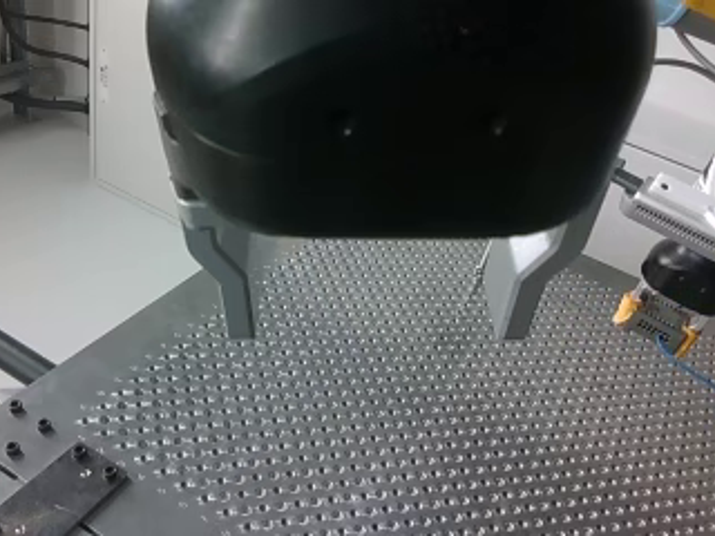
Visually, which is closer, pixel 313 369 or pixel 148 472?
pixel 148 472

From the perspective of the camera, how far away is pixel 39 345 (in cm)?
152.5

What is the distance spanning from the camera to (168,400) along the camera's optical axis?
57.7cm

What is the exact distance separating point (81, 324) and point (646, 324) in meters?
1.368

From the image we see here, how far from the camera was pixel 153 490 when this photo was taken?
0.503m

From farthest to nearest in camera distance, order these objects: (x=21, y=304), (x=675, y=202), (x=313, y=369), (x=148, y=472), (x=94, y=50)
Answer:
(x=94, y=50) > (x=21, y=304) > (x=313, y=369) > (x=148, y=472) > (x=675, y=202)

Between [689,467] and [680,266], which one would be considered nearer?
[680,266]

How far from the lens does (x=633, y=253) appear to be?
1.424 metres

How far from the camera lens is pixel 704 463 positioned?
0.682 m

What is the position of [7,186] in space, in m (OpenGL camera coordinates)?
(-1.034, 0.241, -1.980)

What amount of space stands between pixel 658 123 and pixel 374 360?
2.955ft

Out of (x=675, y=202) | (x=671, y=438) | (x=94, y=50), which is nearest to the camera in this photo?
(x=675, y=202)

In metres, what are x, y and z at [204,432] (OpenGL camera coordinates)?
(-0.128, -0.138, -0.560)

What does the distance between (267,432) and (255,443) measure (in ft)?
0.054

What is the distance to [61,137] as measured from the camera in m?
2.276

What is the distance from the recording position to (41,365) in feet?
2.007

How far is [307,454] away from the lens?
56.8 centimetres

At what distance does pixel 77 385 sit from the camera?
56.5 centimetres

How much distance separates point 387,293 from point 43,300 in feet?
3.861

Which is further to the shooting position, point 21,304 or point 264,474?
point 21,304

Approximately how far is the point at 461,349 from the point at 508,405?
0.082m

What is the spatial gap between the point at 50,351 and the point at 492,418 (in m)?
1.192

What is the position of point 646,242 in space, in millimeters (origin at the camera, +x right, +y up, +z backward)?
(582, 51, -1403)
